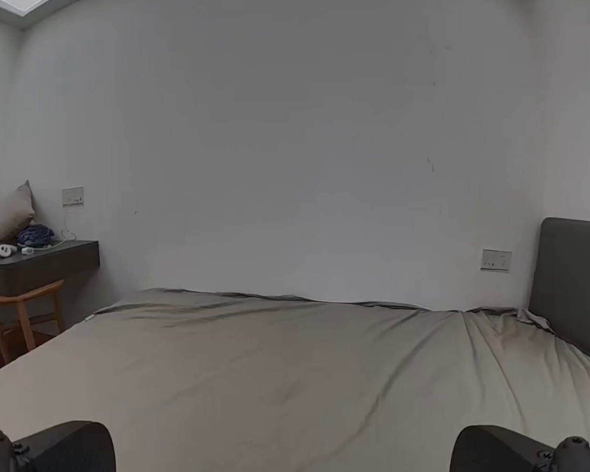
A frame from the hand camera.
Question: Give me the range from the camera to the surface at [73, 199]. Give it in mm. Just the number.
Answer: 1376

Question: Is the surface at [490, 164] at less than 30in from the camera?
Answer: No.

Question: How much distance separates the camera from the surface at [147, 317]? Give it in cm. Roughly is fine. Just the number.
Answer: 101

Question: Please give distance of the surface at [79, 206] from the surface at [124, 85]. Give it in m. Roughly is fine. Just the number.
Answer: 0.69

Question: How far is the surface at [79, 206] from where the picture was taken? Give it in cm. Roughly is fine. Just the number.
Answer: 138

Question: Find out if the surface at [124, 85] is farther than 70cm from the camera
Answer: Yes.

